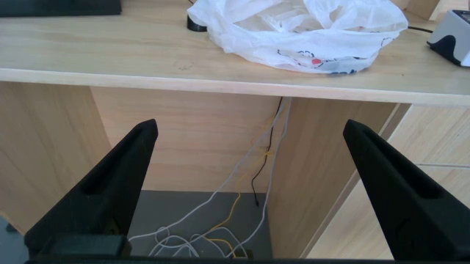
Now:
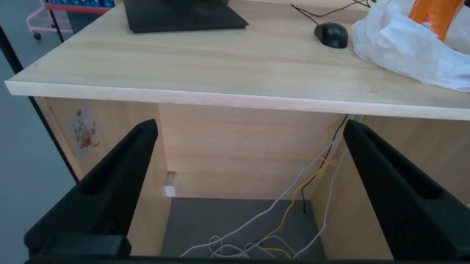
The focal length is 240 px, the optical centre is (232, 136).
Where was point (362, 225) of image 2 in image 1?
[290, 216]
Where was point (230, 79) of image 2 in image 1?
[41, 55]
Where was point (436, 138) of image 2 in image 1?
[330, 125]
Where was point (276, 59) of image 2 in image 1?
[110, 40]
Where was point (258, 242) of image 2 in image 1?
[204, 233]
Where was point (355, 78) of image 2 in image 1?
[176, 56]
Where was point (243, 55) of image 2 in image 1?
[80, 36]
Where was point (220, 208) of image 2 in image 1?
[172, 199]
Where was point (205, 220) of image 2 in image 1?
[156, 210]
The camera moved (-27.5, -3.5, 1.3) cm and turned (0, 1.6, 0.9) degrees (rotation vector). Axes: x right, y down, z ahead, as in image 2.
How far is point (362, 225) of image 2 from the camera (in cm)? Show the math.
Match in image 1: (290, 216)
Lens distortion: small
Corrected for the turn = (290, 216) rotated by (0, -1.6, -0.9) degrees = (284, 215)
Parallax in x = 284 - 362 = -78 px
Pixels from centre = 284 - 232 = 52 px
Depth = (focal length × move right - pixels from centre × move ahead) / parallax = (240 × (-27.5) - 52 × 1.3) / (-78) = (-6600 - 67.6) / (-78) = -6667.6 / (-78) = 85.5 cm
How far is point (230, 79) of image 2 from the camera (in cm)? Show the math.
Match in image 1: (41, 55)
Lens distortion: small
Corrected for the turn = (41, 55) rotated by (0, -1.6, -0.9) degrees = (29, 56)
Parallax in x = 29 - 230 = -201 px
Pixels from centre = 29 - 232 = -203 px
Depth = (focal length × move right - pixels from centre × move ahead) / parallax = (240 × (-27.5) - (-203) × 1.3) / (-201) = (-6600 - (-263.9)) / (-201) = -6336.1 / (-201) = 31.5 cm
